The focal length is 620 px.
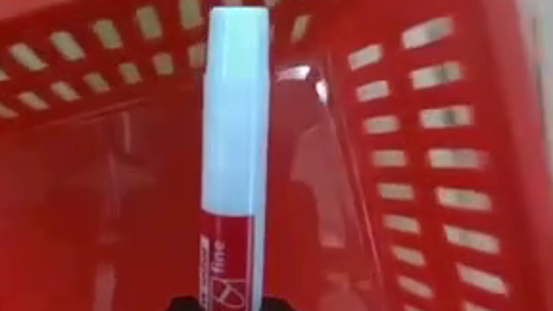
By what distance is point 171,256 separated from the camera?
0.467ft

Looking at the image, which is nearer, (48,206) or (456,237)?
(456,237)

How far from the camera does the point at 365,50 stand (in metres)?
0.131

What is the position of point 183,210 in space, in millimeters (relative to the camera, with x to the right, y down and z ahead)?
(-22, 13, 142)

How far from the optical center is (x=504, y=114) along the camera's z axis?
96mm

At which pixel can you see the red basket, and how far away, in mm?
(456, 152), 111 mm

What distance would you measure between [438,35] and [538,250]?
3.6 centimetres

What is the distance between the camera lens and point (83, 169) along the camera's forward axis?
139 millimetres

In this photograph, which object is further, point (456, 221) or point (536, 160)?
point (456, 221)

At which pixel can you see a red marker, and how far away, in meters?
[227,279], 0.096 meters

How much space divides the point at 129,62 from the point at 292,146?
0.145ft

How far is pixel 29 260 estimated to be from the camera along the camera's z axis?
0.138 meters

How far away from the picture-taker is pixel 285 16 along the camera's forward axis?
0.122m

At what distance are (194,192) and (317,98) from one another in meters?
0.035

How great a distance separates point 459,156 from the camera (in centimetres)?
11.0

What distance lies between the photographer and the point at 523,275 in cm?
10.1

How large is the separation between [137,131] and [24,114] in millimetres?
26

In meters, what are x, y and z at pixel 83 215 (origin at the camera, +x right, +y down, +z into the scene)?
(-0.045, 0.014, 0.139)
